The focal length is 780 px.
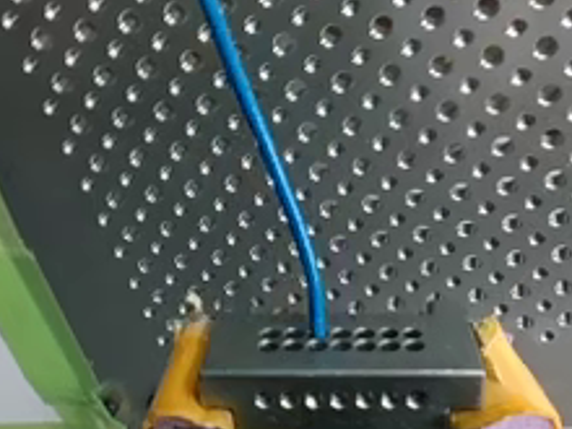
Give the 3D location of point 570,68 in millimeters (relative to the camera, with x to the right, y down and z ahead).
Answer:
(112, -57, 306)

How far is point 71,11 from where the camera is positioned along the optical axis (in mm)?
326

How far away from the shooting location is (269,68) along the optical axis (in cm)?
32.9

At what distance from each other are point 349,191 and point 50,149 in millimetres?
138

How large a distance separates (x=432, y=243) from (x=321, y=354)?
252 millimetres

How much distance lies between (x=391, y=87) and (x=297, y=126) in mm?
44

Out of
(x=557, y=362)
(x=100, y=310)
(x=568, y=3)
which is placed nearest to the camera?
(x=568, y=3)

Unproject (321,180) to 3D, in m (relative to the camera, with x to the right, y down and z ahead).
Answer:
(0.016, -0.015, 0.351)

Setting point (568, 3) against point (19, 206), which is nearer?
point (568, 3)

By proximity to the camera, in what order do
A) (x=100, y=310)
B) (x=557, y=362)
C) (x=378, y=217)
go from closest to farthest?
(x=378, y=217) < (x=557, y=362) < (x=100, y=310)

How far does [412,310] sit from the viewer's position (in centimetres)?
38.4

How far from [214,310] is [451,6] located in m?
0.196

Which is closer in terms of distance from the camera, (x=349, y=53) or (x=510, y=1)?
(x=510, y=1)

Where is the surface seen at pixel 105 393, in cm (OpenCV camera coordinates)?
(-10.5, 10.5, 45.9)

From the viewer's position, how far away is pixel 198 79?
33.3cm

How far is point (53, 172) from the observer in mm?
374

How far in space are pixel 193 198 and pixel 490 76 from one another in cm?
14.5

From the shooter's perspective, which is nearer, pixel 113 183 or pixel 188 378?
pixel 188 378

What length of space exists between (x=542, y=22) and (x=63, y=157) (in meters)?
0.217

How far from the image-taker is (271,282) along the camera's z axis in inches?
15.46

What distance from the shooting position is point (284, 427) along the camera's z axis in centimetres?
11.5

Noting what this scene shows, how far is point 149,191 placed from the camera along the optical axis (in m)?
0.374

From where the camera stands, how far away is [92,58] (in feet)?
1.104
